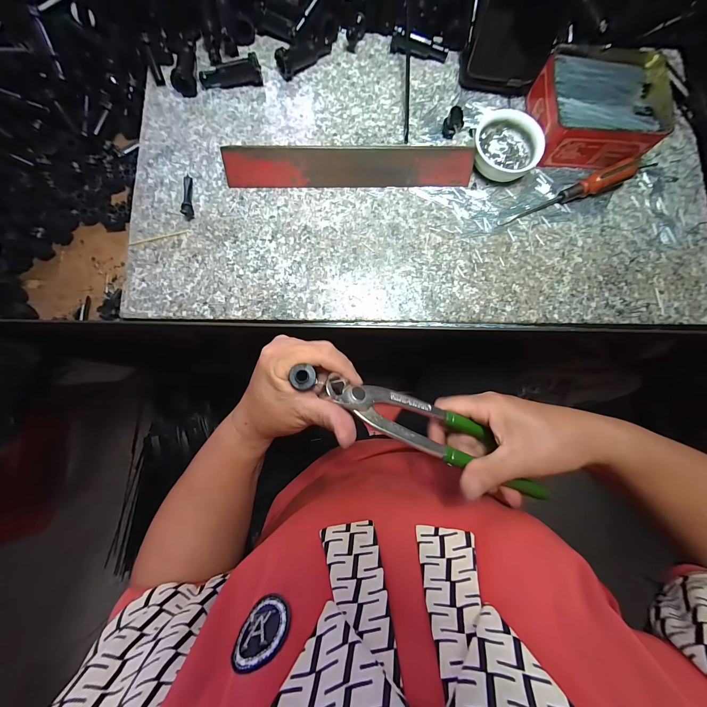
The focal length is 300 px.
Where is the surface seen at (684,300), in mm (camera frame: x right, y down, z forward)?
(364, -58, 327)

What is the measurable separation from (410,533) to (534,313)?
9.80 inches

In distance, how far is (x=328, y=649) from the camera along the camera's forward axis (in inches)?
6.26

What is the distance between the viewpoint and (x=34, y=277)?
1.064 feet

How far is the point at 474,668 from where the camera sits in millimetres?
141

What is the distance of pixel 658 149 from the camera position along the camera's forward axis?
0.356 meters

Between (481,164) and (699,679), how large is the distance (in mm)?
413

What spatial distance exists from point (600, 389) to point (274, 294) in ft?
2.774

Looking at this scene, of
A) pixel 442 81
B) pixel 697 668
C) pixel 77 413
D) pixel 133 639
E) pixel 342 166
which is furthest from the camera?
pixel 77 413

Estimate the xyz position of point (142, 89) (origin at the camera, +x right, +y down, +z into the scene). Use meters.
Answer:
(-0.237, -0.296, 0.335)

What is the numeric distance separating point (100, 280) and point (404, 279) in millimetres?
330

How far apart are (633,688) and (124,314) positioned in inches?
17.28

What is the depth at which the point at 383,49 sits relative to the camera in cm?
35.7

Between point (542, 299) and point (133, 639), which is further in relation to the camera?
point (542, 299)

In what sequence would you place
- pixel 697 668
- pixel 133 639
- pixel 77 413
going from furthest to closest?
pixel 77 413 > pixel 133 639 > pixel 697 668

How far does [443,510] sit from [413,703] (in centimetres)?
11.7

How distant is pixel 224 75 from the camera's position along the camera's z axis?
1.067ft

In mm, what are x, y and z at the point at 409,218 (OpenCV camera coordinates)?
(61, -148, 325)

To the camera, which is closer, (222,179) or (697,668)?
(697,668)

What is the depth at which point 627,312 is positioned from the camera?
1.053 ft

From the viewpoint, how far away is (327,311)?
305 millimetres

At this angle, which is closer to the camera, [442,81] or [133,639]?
[133,639]

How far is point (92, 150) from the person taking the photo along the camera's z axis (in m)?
0.331
